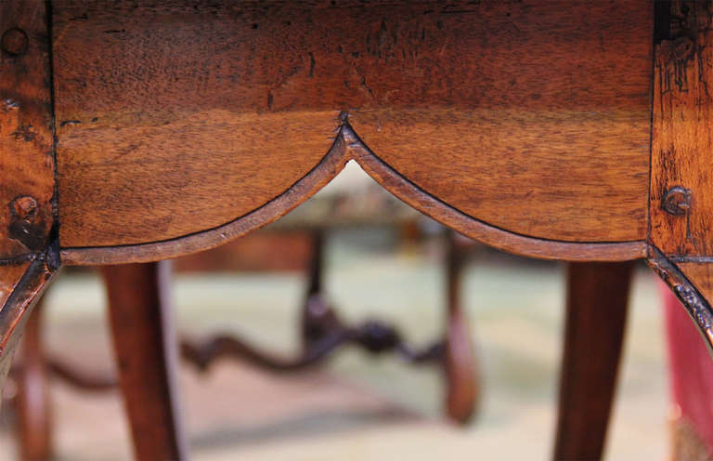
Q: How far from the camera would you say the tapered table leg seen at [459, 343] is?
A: about 2.1m
